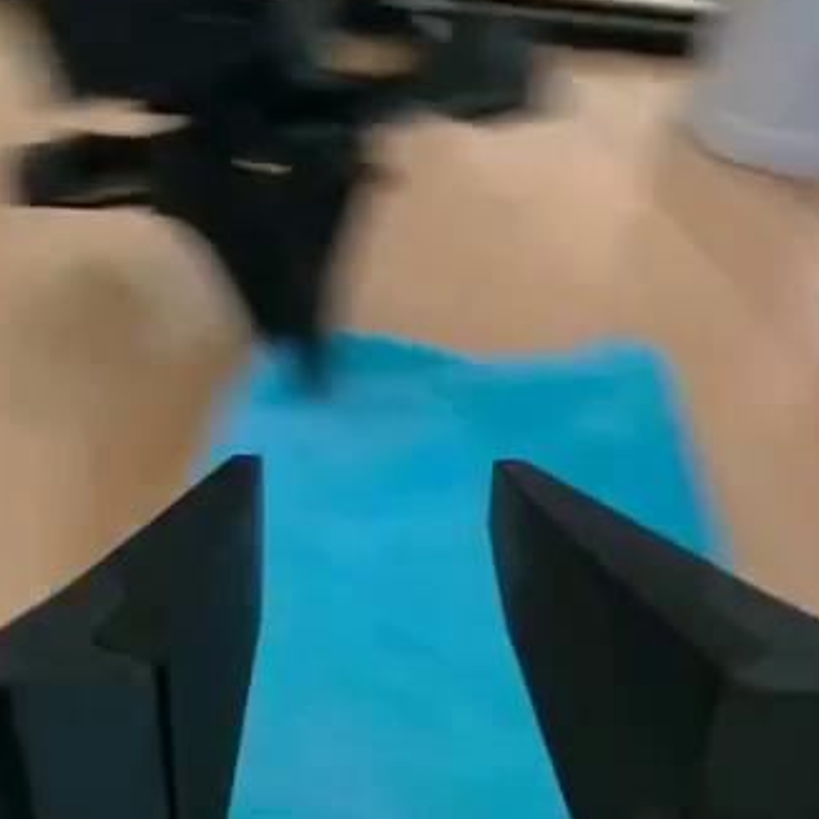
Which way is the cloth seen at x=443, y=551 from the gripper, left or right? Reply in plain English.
Right, as far as I can tell.
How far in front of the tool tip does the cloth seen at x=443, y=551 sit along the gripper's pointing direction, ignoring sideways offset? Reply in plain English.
0.109 m ahead.
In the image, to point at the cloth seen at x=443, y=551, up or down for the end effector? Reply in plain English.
The gripper should go down.
